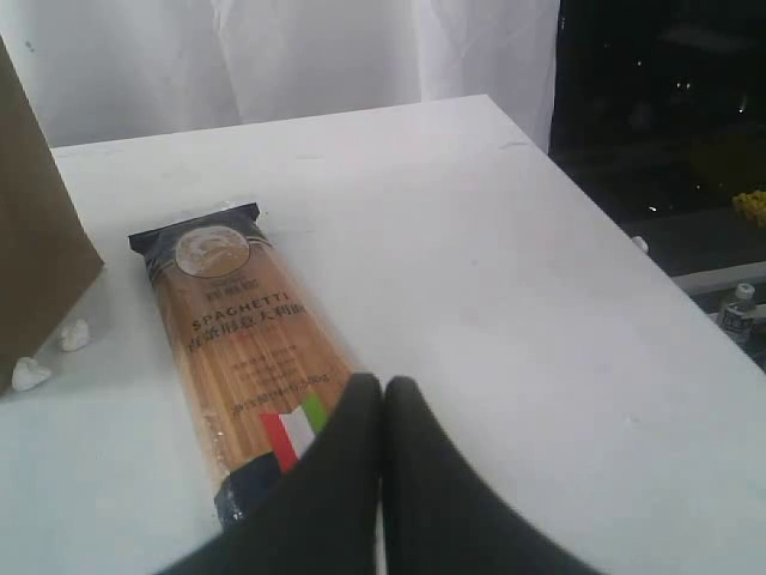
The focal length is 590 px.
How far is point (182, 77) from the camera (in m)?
0.749
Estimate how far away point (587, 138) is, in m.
2.294
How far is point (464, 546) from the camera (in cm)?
6.4
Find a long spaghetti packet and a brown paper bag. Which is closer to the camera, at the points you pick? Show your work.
Long spaghetti packet: at (265, 374), depth: about 32.0 cm
Brown paper bag: at (49, 258), depth: about 40.3 cm
Compare the depths: 32.0 < 40.3
Closer to the camera: long spaghetti packet
